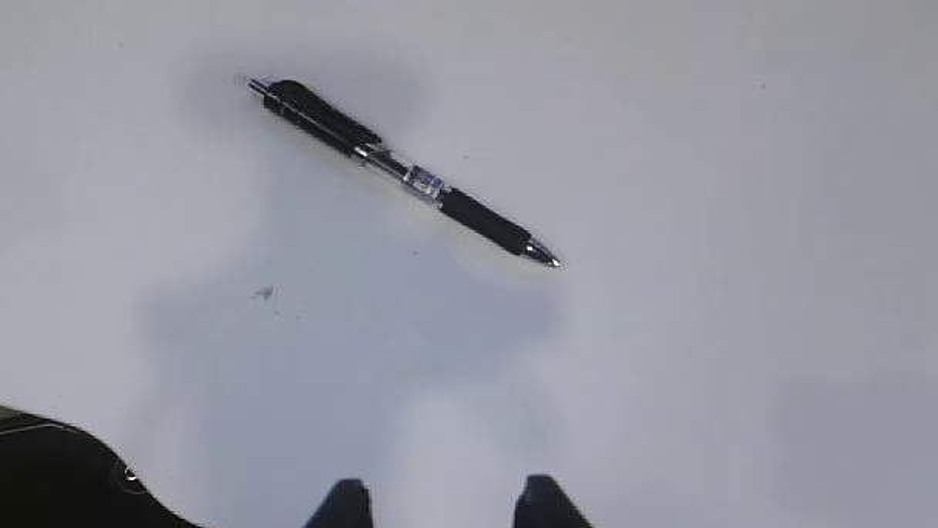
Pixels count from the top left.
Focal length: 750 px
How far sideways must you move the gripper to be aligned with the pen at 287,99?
Left by 0.057 m
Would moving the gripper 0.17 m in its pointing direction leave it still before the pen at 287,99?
Yep
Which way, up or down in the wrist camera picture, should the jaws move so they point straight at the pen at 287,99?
Up
